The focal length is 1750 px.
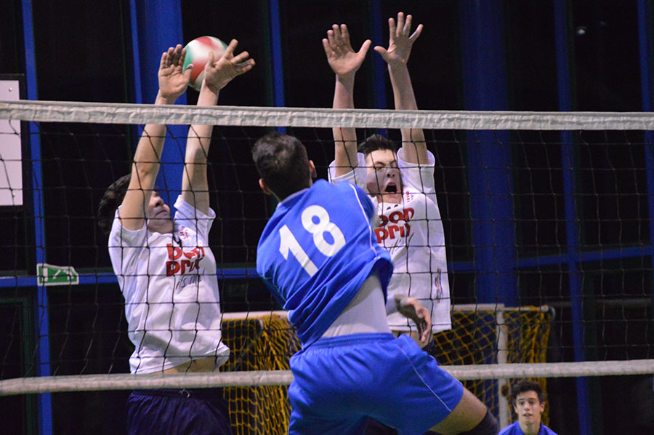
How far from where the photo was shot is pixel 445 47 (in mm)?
16781

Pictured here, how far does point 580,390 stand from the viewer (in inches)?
579

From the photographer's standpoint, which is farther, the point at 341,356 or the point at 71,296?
the point at 71,296

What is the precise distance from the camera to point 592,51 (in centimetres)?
1488

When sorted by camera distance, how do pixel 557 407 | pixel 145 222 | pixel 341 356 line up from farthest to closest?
pixel 557 407, pixel 145 222, pixel 341 356

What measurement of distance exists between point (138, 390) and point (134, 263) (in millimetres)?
634

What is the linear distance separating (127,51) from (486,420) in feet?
28.1

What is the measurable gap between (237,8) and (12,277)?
342 cm

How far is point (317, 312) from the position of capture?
21.5 ft

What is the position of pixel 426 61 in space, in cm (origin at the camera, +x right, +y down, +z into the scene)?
(95, -148, 1661)

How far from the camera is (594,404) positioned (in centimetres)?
1452

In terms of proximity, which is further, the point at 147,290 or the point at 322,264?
the point at 147,290

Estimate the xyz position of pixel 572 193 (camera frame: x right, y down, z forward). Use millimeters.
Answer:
(2083, -207, 14898)

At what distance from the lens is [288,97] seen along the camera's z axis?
1570cm

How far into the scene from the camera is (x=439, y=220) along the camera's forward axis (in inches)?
358

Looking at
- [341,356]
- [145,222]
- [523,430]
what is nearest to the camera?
[341,356]

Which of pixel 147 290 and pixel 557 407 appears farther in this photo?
pixel 557 407

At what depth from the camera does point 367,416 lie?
21.9 ft

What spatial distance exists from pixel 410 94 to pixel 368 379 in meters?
3.29

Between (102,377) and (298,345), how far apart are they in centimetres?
488

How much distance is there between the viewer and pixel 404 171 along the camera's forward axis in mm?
9211

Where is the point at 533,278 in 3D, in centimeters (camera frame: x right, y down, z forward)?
(186, 55, 1582)

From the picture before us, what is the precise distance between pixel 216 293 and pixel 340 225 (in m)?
2.35
